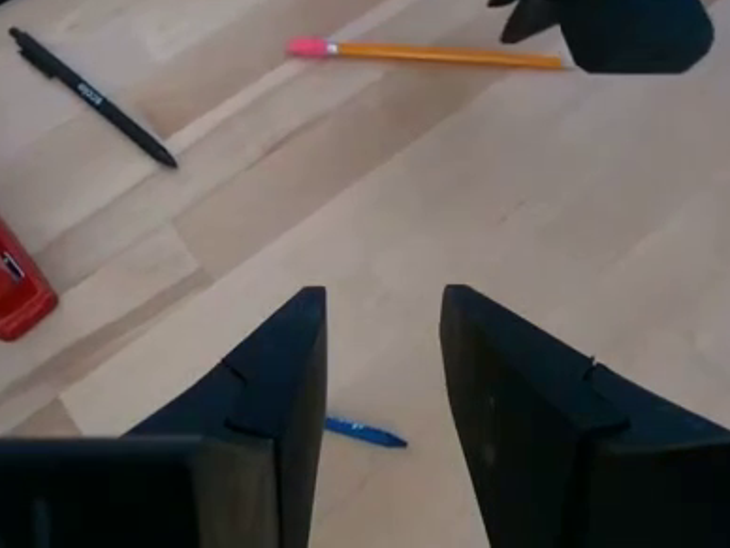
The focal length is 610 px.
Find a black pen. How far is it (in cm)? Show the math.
Location: (91, 96)
Endpoints: (9, 32), (174, 167)
Size in pixels = sqrt((174 - 9)^2 + (167 - 32)^2) = 213 px
Real size: about 14.4 cm
Distance from the camera = focal length * real size / size in pixels = 610 * 14.4 / 213 = 41.2 cm
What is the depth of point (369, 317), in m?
0.37
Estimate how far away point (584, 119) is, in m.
0.42
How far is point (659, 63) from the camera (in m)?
0.27
